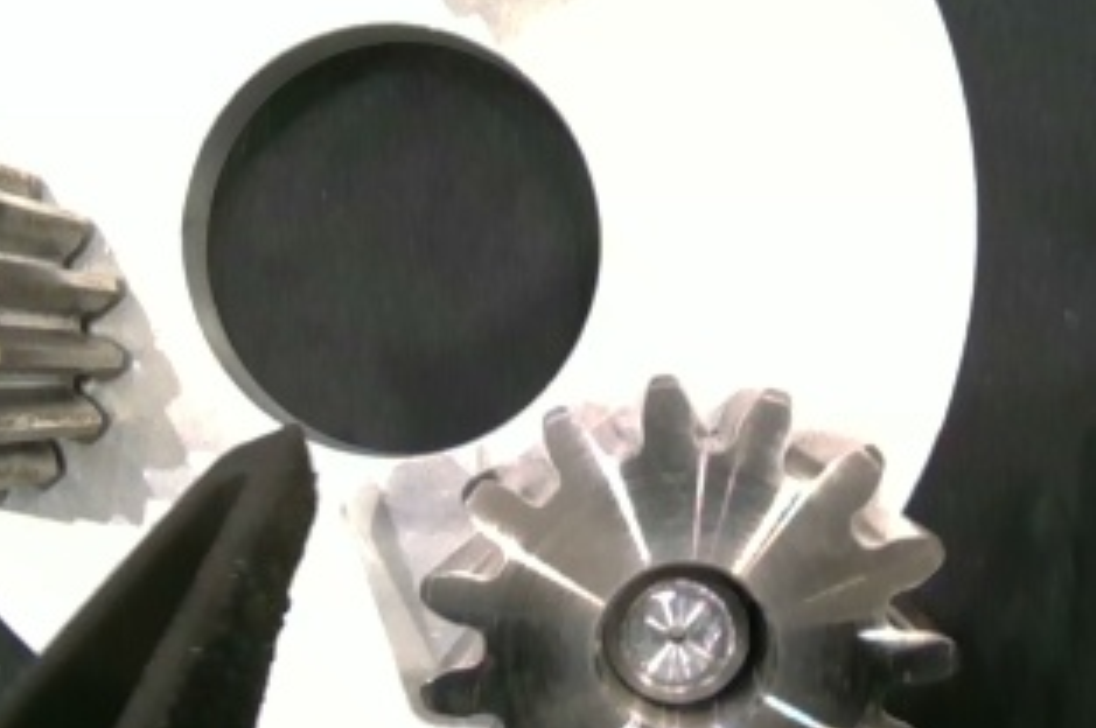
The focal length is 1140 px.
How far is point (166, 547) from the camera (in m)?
0.10
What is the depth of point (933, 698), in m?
0.14
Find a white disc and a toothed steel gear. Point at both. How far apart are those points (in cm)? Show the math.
White disc: pixel (99, 8), depth ≈ 13.0 cm
Toothed steel gear: pixel (684, 568), depth ≈ 10.7 cm
Offset in the image plane ≈ 9.1 cm
Depth offset = 13.0 - 10.7 = 2.3 cm
Distance = √(offset in the image plane² + depth offset²) = √(9.1² + 2.3²) = 9.4 cm
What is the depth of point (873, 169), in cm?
12.7
